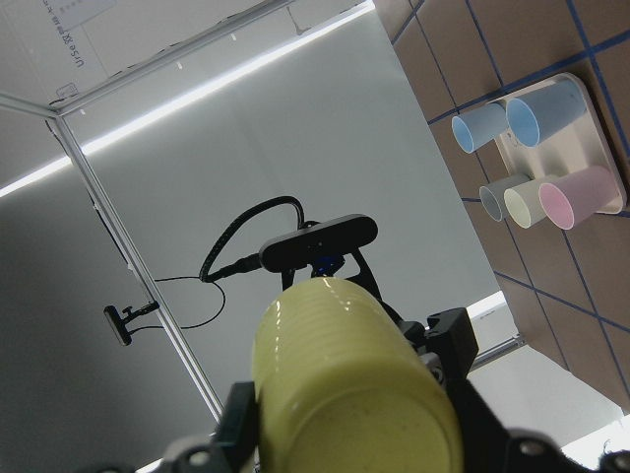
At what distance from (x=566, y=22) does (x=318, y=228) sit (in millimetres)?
509

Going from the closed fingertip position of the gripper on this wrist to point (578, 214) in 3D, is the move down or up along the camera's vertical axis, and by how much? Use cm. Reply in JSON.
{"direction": "up", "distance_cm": 8.9}

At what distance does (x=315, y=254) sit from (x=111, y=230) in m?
1.08

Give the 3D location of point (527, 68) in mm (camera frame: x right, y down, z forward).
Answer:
(336, -269, 731)

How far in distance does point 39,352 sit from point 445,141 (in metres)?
2.31

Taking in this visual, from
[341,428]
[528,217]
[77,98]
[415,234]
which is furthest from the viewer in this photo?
[415,234]

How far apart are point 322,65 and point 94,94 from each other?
1.36 m

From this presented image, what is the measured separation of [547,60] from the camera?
0.68m

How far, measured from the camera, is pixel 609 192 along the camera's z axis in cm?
64.7

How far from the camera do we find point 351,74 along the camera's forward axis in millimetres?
2343

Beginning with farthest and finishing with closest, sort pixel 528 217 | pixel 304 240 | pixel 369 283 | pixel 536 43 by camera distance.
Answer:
pixel 528 217
pixel 536 43
pixel 369 283
pixel 304 240

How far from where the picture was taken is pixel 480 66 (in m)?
0.87

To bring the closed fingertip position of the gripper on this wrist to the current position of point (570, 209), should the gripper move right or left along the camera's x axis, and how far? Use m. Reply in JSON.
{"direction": "right", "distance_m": 0.344}

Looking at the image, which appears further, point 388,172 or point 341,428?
point 388,172

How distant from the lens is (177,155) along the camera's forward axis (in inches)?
92.63

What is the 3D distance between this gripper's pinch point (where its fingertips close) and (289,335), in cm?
3.1

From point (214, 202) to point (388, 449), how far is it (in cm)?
237.4

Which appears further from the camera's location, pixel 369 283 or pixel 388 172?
pixel 388 172

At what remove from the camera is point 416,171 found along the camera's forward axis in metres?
2.45

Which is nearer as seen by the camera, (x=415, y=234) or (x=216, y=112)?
(x=216, y=112)

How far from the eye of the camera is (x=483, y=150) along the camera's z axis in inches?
40.70

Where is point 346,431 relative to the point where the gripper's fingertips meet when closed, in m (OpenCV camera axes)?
(-0.004, -0.006, -0.039)

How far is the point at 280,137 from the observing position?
2374mm

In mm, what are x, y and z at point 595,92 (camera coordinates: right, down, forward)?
(374, -194, 614)

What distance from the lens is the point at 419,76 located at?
1.18 metres

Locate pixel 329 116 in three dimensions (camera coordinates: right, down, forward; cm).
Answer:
(6.3, -62.0, 237.2)

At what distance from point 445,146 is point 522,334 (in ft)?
2.07
